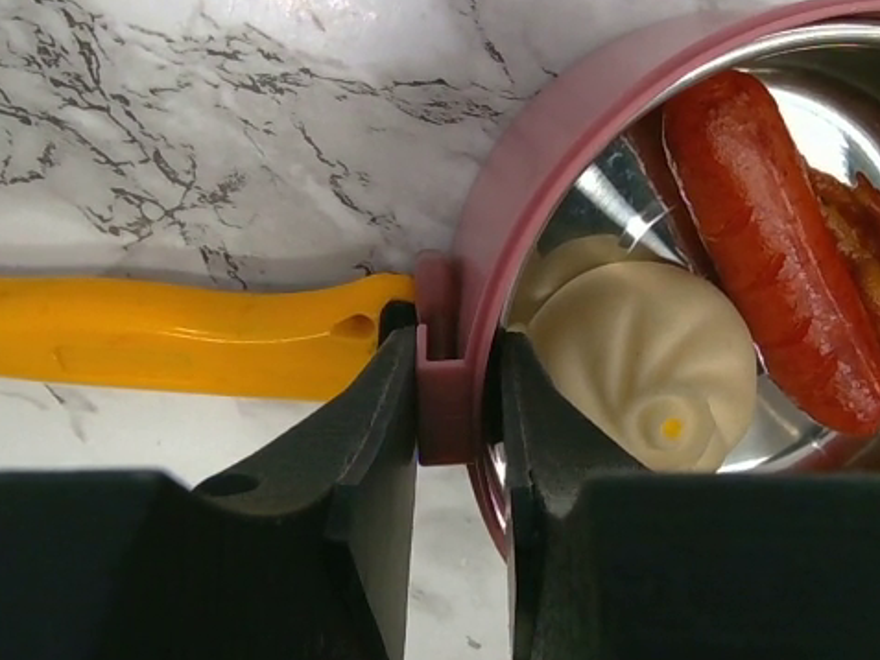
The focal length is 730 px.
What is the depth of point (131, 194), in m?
0.176
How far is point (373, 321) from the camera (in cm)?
16.8
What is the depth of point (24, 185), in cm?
17.3
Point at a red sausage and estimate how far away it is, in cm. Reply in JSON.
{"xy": [733, 155], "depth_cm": 15.4}
